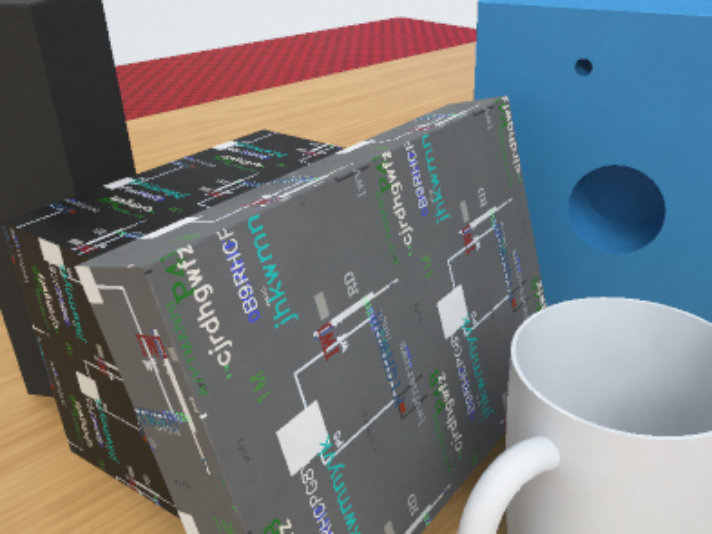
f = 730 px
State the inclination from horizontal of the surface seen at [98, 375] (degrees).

90°

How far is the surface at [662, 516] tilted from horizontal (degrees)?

88°

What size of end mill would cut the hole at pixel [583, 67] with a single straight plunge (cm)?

0.7 centimetres

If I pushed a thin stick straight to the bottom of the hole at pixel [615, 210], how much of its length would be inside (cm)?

3.7 centimetres

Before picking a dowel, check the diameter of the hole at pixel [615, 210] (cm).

4.3 centimetres

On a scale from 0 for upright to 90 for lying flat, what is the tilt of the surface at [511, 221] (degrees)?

16°

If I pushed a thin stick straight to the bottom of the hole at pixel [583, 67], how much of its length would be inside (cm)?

1.2 centimetres

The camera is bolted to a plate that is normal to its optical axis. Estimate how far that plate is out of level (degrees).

62°

